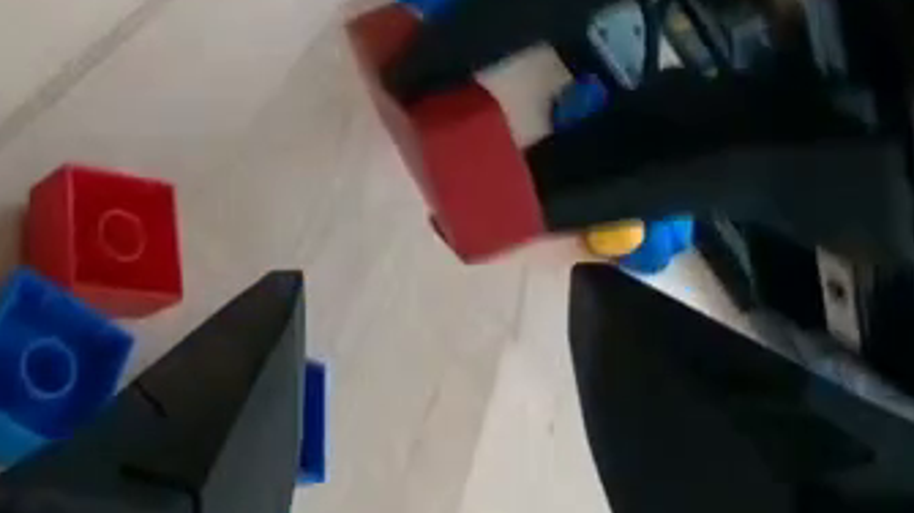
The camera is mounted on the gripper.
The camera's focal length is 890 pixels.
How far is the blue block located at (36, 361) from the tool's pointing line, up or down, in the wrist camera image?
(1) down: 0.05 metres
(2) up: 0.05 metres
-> 1
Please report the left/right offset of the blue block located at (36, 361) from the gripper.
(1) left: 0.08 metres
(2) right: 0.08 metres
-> 1
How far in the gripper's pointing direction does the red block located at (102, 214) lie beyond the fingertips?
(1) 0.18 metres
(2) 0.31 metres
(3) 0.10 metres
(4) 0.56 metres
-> 3
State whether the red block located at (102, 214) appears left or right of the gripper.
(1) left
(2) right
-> 1
